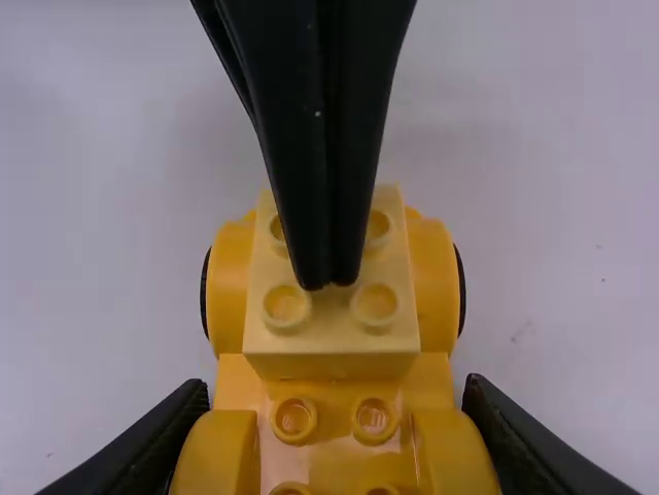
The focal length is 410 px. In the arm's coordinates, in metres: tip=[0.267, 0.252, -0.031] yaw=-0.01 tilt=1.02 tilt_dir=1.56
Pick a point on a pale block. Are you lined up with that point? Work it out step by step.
Pale block: pixel (332, 357)
Where the gripper would land, going straight down: (333, 400)
Error right in the picture ~ 0.000 m
Error up in the picture ~ 0.001 m
Picture right, in the arm's axes = (cos(yaw), sin(yaw)) = (cos(-0.01), sin(-0.01)) = (1.000, -0.010)
Picture up, in the arm's axes = (-sin(yaw), cos(yaw)) = (0.010, 1.000)
Move = error right * picture right + error up * picture up = 0.000 * (1.000, -0.010) + 0.001 * (0.010, 1.000) = (0.000, 0.001) m
Target = tip + move = (0.267, 0.252) + (0.000, 0.001) = (0.267, 0.253) m
Length of the move = sqrt(0.000**2 + 0.001**2) = 0.001 m
Lined up (within 0.02 m)? 0.001 < 0.02, so yes
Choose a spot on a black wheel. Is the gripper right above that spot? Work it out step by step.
Black wheel: pixel (462, 290)
Where the gripper would land, going straight down: (333, 400)
Error right in the picture ~ 0.031 m
Error up in the picture ~ 0.021 m
Picture right, in the arm's axes = (cos(yaw), sin(yaw)) = (cos(-0.01), sin(-0.01)) = (1.000, -0.010)
Picture up, in the arm's axes = (-sin(yaw), cos(yaw)) = (0.010, 1.000)
Move = error right * picture right + error up * picture up = 0.031 * (1.000, -0.010) + 0.021 * (0.010, 1.000) = (0.031, 0.021) m
Target = tip + move = (0.267, 0.252) + (0.031, 0.021) = (0.298, 0.273) m
Length of the move = sqrt(0.031**2 + 0.021**2) = 0.037 m
Lined up (within 0.02 m)? 0.037 >= 0.02, so no
